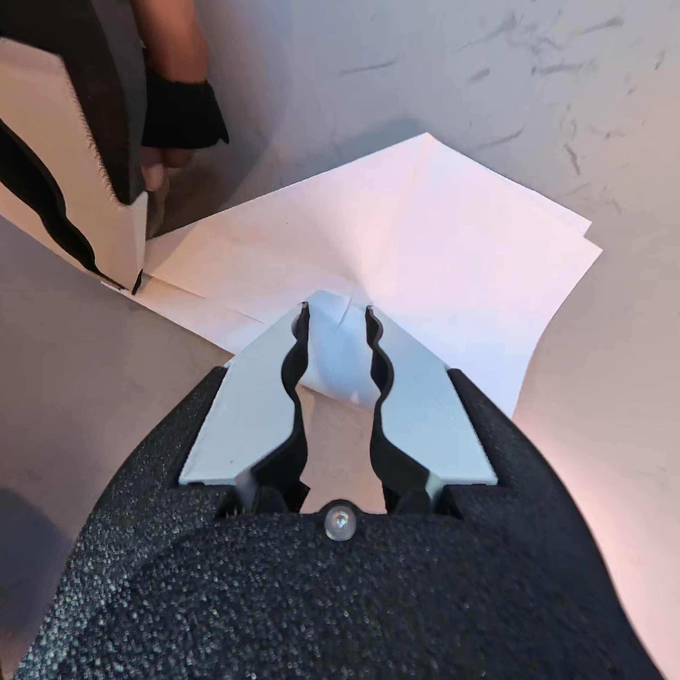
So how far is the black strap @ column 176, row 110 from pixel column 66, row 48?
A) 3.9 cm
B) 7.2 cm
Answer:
A
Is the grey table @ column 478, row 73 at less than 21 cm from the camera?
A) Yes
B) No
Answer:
A
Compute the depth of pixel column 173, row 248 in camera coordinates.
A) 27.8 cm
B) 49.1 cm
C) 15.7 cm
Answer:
C
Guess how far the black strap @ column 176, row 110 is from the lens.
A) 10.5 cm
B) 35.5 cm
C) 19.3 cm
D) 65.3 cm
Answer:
A
